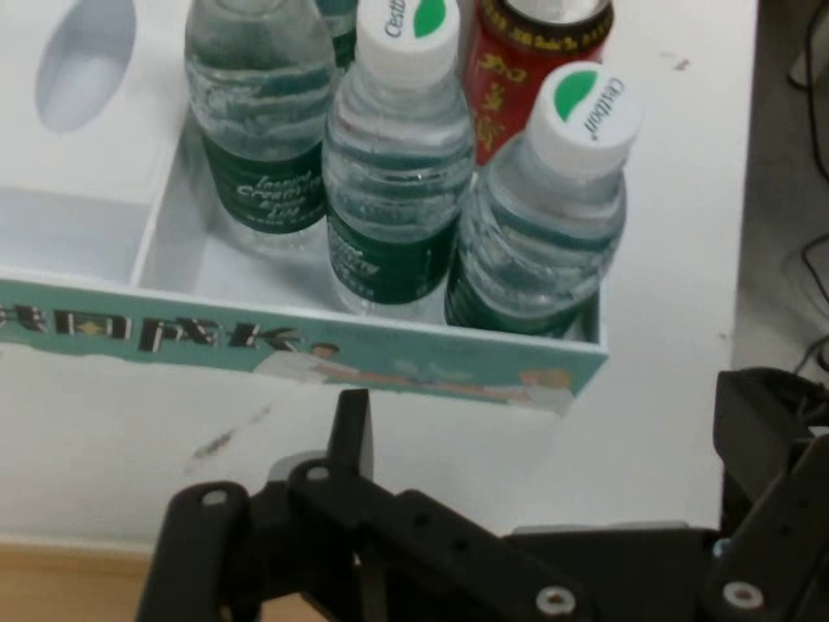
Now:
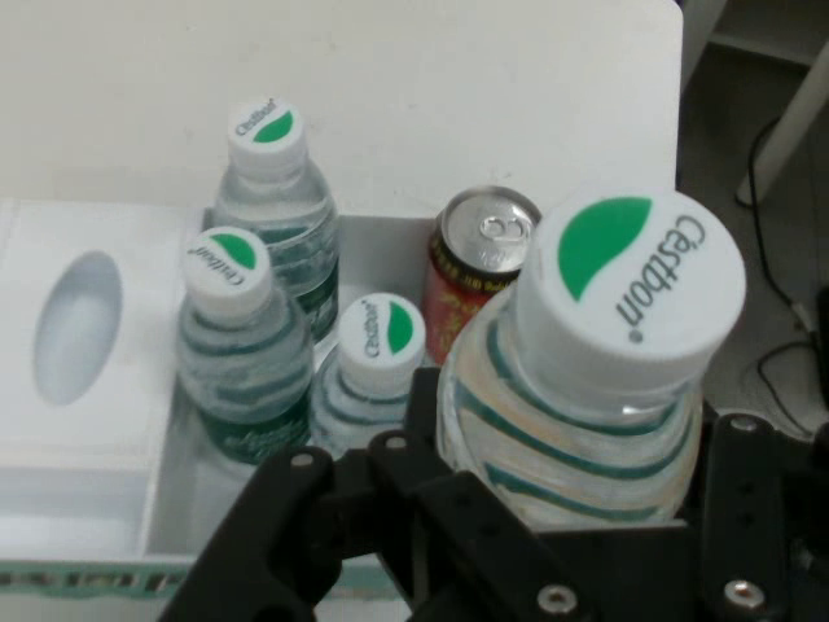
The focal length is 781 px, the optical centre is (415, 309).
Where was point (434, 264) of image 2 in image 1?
[480, 20]
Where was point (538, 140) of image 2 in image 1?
out of view
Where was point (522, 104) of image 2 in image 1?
out of view
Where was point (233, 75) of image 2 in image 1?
out of view
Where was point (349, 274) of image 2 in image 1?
hidden
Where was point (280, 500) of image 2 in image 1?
on the gripper
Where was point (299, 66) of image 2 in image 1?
out of view
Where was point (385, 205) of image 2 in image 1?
out of view
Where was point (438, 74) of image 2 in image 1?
out of view
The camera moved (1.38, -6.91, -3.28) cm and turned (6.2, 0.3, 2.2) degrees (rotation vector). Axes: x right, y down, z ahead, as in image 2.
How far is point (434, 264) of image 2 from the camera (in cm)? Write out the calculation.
Same point in image 1: (480, 20)
Lens distortion: small
Without the rotation = (480, 20) rotated by (-6.2, -0.3, -2.2) degrees = (465, 111)
Parallax in y = 111 - 264 = -153 px
Pixels from centre = 111 - 309 = -198 px
Depth = (focal length · move down - pixels from centre · move ahead) / parallax = (781 · (-6.91) - (-198) · (-3.28)) / (-153) = (-5396.71 - 649.44) / (-153) = -6046.15 / (-153) = 39.5 cm
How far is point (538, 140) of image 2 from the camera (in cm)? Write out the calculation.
Same point in image 1: out of view, so can't triangulate
Estimated depth ≈ 58.3 cm
